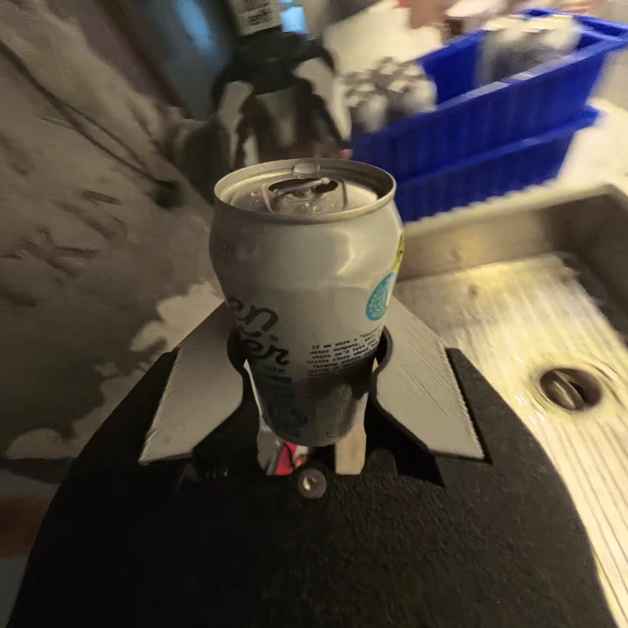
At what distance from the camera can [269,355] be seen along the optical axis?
86 millimetres

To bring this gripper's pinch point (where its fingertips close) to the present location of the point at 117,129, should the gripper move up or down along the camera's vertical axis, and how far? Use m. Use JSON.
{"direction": "up", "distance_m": 0.147}

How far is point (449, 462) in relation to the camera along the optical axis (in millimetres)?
59

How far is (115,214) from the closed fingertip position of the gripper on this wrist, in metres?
0.18

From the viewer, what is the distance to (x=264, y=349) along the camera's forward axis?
0.280ft

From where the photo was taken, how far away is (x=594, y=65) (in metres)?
0.35

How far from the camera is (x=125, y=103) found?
24.6cm

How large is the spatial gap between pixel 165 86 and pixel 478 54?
275.1 cm

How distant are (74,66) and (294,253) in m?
0.30

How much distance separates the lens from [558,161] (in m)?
0.45

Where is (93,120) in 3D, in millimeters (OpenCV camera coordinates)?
(-180, -157, 215)

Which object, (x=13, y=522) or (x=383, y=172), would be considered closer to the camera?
(x=383, y=172)

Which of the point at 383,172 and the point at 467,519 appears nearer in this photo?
the point at 467,519

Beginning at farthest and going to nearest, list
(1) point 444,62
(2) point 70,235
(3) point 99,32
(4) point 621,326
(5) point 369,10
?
(5) point 369,10 > (3) point 99,32 > (1) point 444,62 > (4) point 621,326 > (2) point 70,235

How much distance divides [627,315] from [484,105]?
0.44 m

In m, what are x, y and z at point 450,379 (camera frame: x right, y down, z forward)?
(0.041, 0.020, 0.080)

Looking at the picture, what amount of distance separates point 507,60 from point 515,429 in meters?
0.62

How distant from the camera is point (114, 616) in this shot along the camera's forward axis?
0.122 feet

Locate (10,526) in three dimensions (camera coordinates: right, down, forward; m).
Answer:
(-1.100, 0.770, 0.955)

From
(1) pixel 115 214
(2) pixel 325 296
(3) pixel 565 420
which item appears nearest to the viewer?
(2) pixel 325 296

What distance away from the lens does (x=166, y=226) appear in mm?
247

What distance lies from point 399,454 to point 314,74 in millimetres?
263

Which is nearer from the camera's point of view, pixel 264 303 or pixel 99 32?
pixel 264 303

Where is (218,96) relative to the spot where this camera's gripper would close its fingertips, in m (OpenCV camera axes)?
(-0.080, -0.166, 0.066)

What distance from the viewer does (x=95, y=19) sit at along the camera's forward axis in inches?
69.86

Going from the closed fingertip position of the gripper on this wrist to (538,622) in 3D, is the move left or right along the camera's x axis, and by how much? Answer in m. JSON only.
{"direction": "right", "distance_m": 0.031}

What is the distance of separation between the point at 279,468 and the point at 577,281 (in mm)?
671
